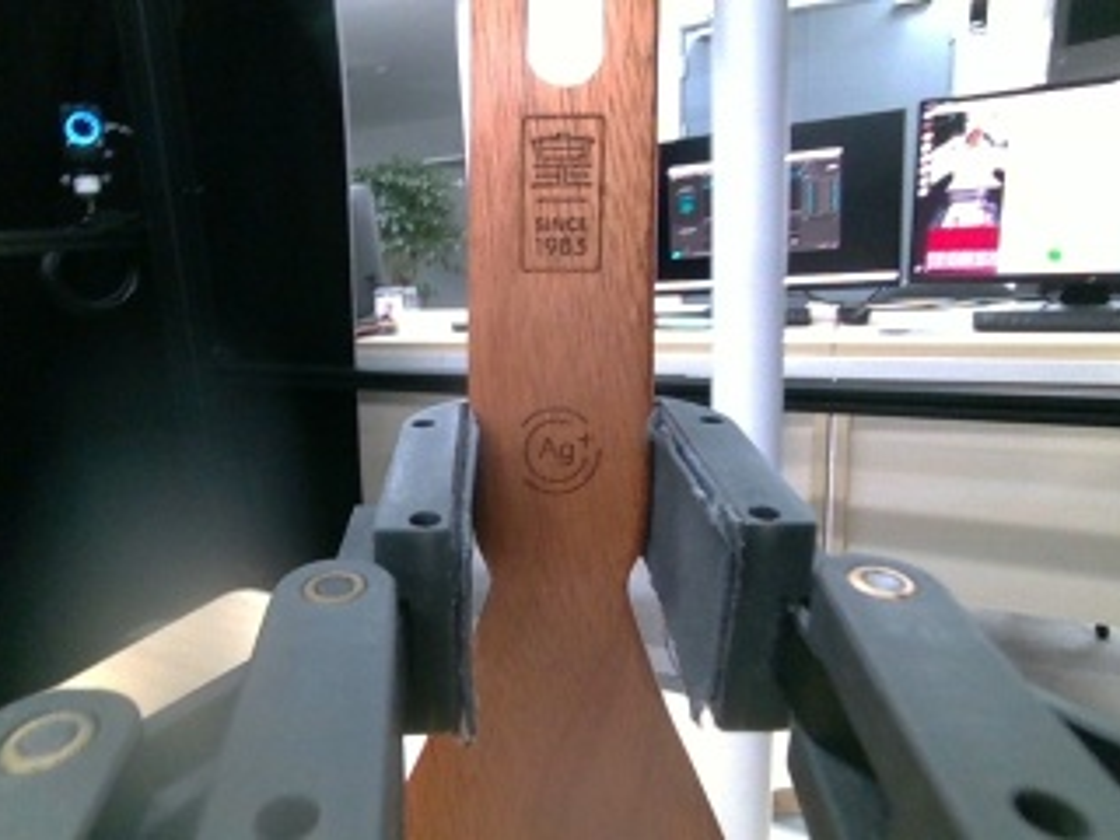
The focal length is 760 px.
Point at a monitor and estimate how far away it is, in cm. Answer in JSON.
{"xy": [1072, 190], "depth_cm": 140.8}
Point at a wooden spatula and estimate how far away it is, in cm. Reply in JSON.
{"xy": [572, 768], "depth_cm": 9.8}
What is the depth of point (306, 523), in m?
1.547
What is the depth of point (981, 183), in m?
1.477
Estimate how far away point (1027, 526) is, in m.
1.311
